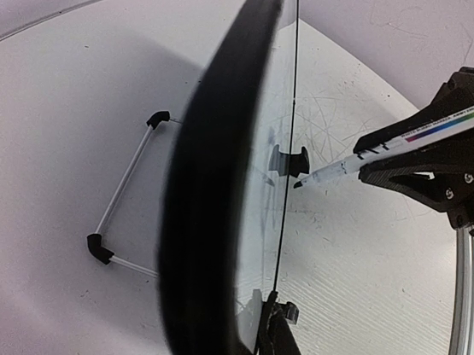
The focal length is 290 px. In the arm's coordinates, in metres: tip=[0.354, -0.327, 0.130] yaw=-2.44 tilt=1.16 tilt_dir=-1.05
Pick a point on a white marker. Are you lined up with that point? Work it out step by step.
White marker: pixel (465, 119)
Where the gripper would land, going straight down: (188, 336)
Offset right in the image: about 0.093 m
Offset up in the image: about 0.077 m
Image right, in the arm's axes = (cos(yaw), sin(yaw)) = (cos(-2.44), sin(-2.44)) = (-0.764, -0.645)
Image up, in the arm's axes = (-sin(yaw), cos(yaw)) = (0.645, -0.764)
Move = offset right * image right + offset up * image up = 0.093 * (-0.764, -0.645) + 0.077 * (0.645, -0.764) = (-0.021, -0.119) m
New position = tip + move = (0.354, -0.327) + (-0.021, -0.119) = (0.333, -0.446) m
Length of the move = sqrt((-0.021)^2 + (-0.119)^2) = 0.121 m
Lined up (within 0.02 m)? 0.121 >= 0.02, so no
